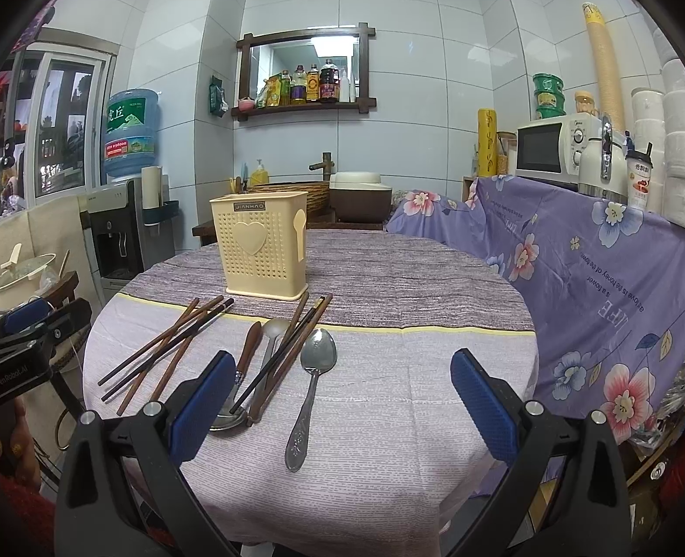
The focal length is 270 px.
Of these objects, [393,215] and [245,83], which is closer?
[393,215]

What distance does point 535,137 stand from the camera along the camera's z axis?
730mm

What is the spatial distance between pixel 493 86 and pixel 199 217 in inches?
67.97

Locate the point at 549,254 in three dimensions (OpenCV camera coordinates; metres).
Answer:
(0.584, -0.067, 0.588)

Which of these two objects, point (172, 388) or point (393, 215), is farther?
point (393, 215)

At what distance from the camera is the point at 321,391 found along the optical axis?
22.9 centimetres

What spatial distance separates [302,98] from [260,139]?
330 millimetres

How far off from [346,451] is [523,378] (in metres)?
0.20

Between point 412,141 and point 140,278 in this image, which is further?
point 412,141

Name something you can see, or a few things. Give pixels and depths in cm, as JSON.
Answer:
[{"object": "holder", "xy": [262, 245], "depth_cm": 37.0}]

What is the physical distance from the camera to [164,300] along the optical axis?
390 mm

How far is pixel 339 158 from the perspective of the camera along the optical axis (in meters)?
1.31

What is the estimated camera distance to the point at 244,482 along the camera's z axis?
136 millimetres

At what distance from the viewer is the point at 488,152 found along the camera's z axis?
3.419ft

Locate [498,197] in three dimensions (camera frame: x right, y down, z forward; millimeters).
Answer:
(644, -332, 939)

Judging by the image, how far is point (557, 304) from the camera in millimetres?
532

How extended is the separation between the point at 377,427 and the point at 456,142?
148.0cm

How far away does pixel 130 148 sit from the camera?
73.3 cm
